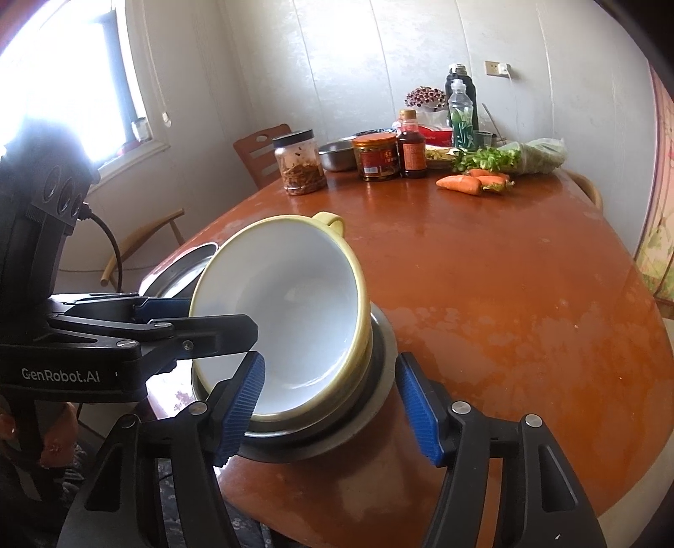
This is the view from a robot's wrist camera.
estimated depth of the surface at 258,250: 6.4 in
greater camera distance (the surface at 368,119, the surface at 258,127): the surface at 258,127
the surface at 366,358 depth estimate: 4.8 in
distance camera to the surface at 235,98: 45.5 in
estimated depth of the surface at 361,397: 5.1 in
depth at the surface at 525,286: 8.6 in
